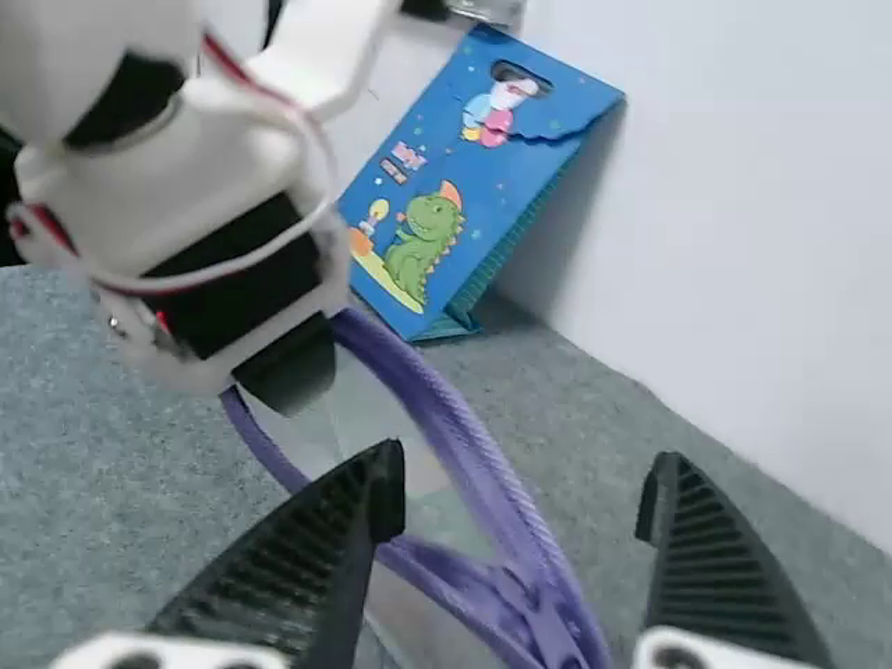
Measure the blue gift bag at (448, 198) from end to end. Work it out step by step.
Real size ≈ 25.8 cm
Endpoints: (378, 312), (540, 53)
Size in the image = √((540 - 378)² + (312 - 53)²) = 305 px
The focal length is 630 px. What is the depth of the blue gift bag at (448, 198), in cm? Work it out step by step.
Depth = focal length × real size / size in the image = 630 × 25.8 / 305 = 53.3 cm
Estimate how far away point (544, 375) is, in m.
0.520
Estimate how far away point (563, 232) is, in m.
0.555
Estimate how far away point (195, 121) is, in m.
0.120
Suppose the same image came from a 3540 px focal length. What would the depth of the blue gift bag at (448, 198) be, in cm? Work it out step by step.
Depth = focal length × real size / size in the image = 3540 × 25.8 / 305 = 299.4 cm
